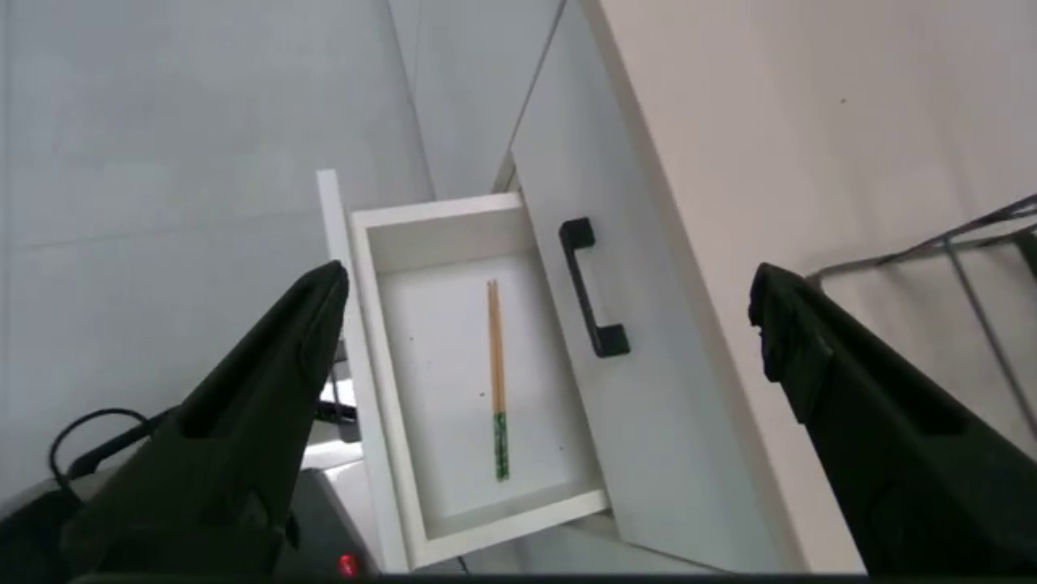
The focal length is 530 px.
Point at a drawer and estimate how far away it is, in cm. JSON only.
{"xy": [423, 253], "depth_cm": 60.8}
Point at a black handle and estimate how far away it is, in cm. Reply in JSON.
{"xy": [610, 341], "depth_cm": 36.5}
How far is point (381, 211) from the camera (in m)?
0.523
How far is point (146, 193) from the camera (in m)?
0.984
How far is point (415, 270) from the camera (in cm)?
64.9
